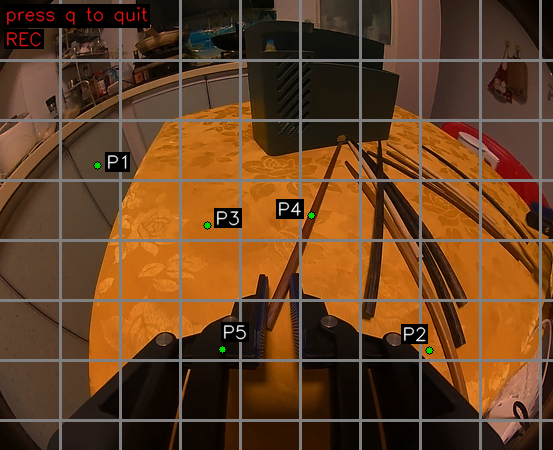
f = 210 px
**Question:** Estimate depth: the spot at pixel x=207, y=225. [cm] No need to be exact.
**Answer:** ~17 cm

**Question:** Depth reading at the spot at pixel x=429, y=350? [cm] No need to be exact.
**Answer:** ~9 cm

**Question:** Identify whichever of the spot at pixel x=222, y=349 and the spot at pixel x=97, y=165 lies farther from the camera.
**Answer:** the spot at pixel x=97, y=165

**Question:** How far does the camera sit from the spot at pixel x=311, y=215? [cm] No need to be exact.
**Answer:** ~18 cm

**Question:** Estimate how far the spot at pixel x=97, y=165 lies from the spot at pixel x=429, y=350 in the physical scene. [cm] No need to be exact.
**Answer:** ~94 cm

